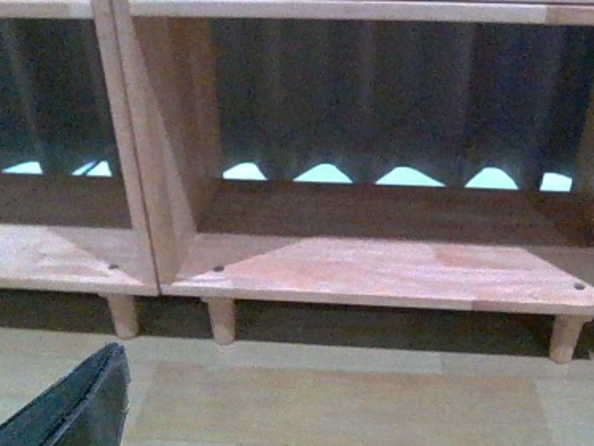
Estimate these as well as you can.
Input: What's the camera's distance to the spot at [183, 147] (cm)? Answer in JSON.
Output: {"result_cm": 84.4}
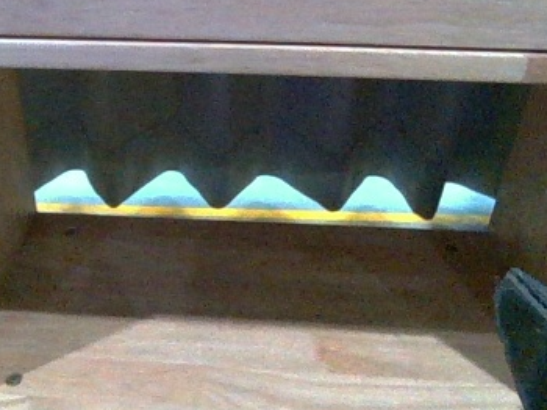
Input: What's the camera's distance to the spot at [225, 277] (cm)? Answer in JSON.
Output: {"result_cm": 72.1}
